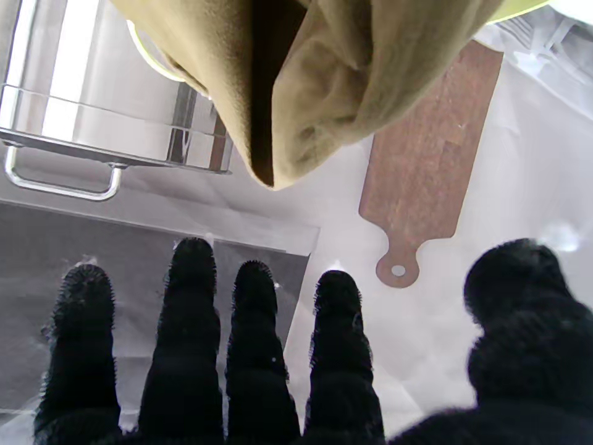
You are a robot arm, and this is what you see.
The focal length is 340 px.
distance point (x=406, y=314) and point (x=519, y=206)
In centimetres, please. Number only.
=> 23.3
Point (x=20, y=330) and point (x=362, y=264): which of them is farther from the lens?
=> point (x=362, y=264)
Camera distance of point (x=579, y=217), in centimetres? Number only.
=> 59.8
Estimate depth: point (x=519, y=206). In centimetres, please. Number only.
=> 51.3
